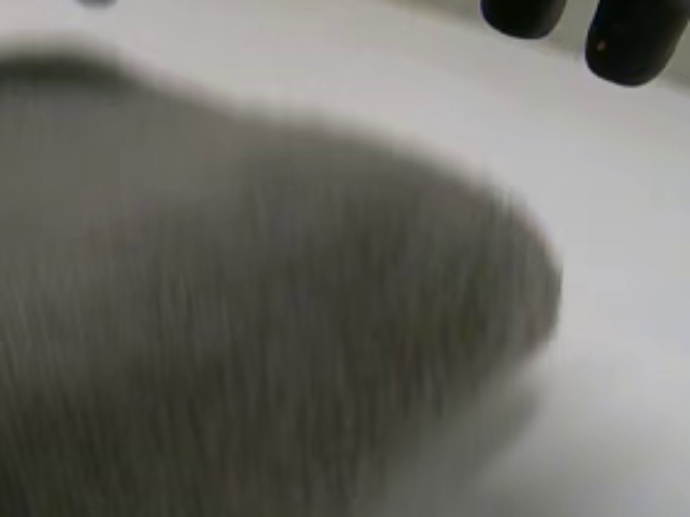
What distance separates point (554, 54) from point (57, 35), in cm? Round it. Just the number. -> 36
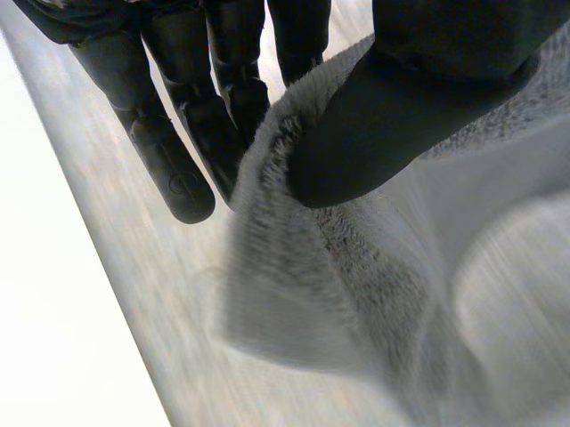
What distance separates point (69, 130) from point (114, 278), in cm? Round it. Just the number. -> 29
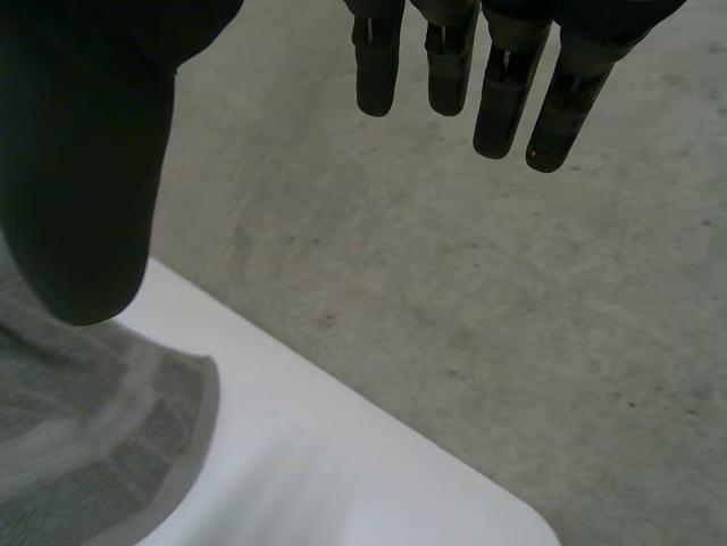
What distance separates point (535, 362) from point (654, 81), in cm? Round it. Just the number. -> 40
